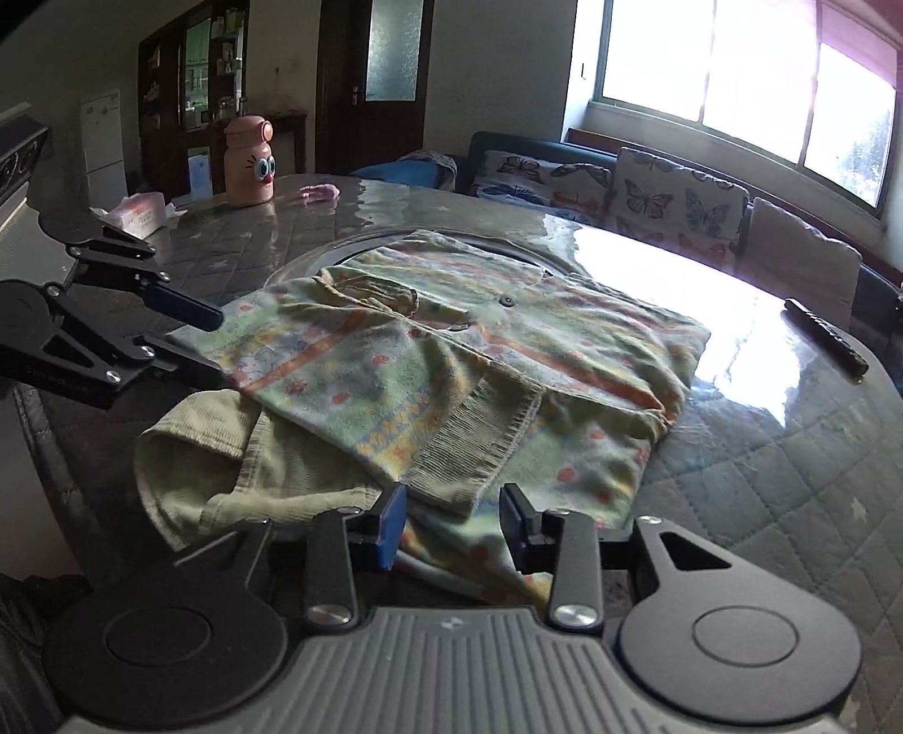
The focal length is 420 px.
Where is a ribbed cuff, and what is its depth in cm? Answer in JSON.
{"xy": [468, 468], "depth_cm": 19.3}
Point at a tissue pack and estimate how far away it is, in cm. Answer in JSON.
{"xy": [144, 212], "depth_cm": 45.0}
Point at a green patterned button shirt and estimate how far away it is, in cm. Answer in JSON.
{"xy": [451, 350], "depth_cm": 25.4}
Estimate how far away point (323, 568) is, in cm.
6.9
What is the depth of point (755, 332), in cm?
37.7
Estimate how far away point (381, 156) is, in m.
2.430
